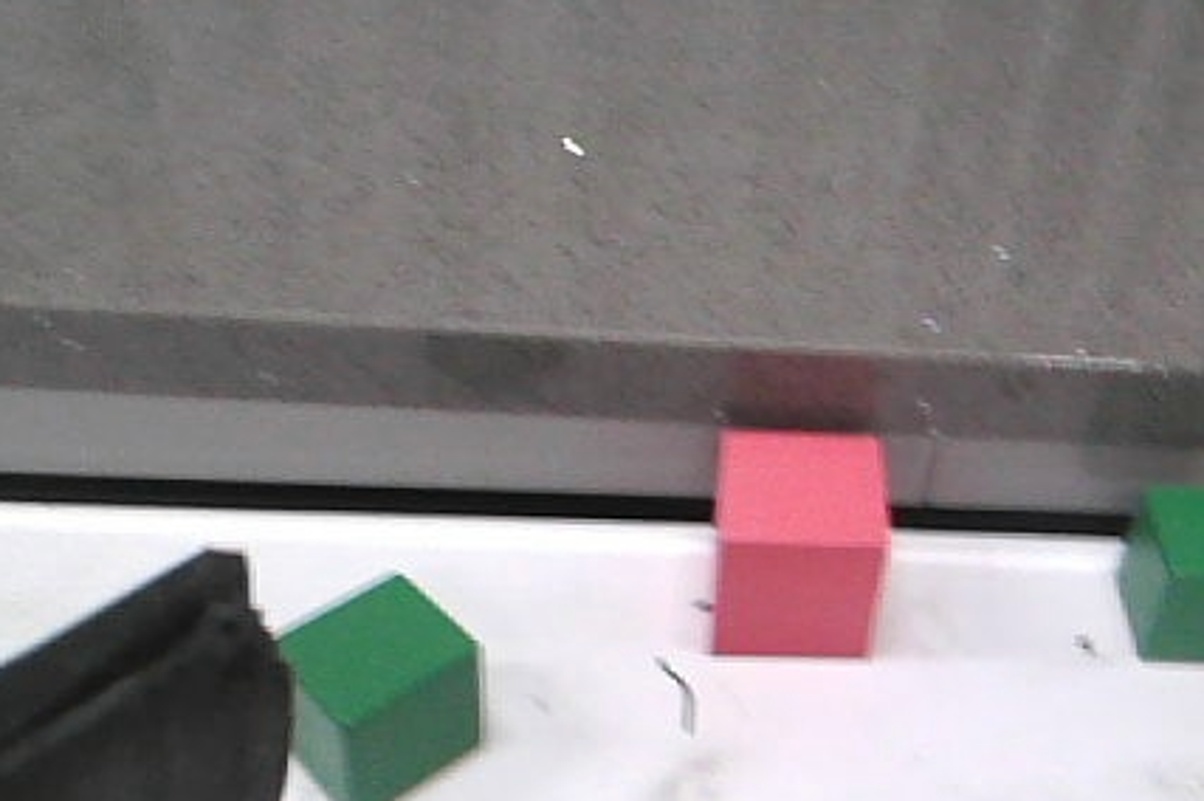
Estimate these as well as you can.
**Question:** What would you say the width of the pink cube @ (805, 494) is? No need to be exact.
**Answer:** 0.06 meters

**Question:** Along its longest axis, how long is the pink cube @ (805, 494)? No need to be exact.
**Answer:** 0.08 meters

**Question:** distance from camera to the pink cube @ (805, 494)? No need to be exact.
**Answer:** 0.49 meters

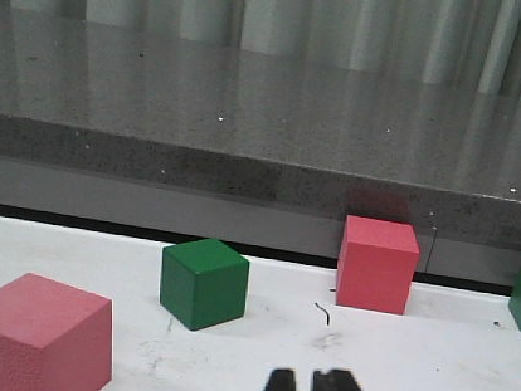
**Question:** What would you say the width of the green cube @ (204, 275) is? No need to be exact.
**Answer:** 0.07 meters

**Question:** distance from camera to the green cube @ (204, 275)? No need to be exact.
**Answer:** 0.44 meters

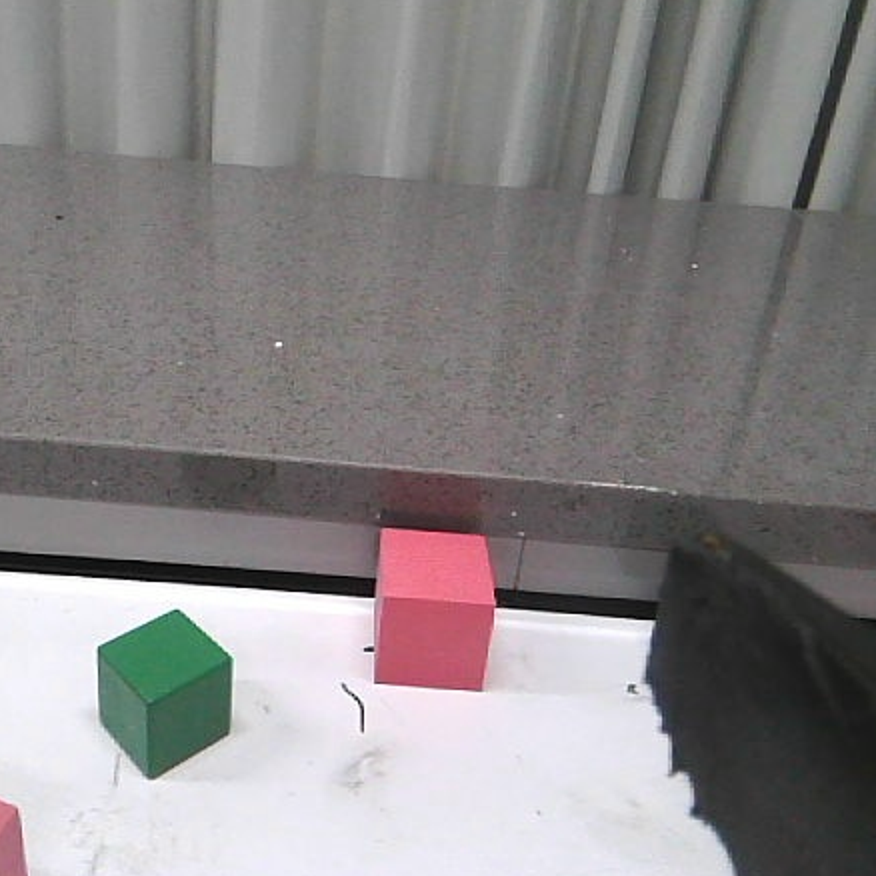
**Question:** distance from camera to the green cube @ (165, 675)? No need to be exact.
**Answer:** 0.46 meters

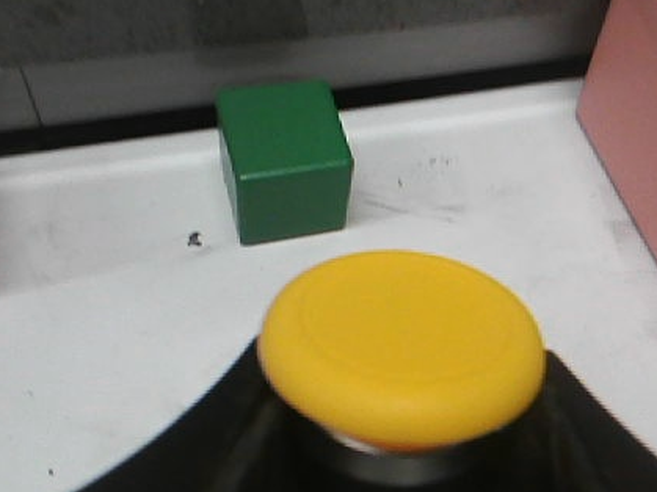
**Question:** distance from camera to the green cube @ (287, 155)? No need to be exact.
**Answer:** 0.31 meters

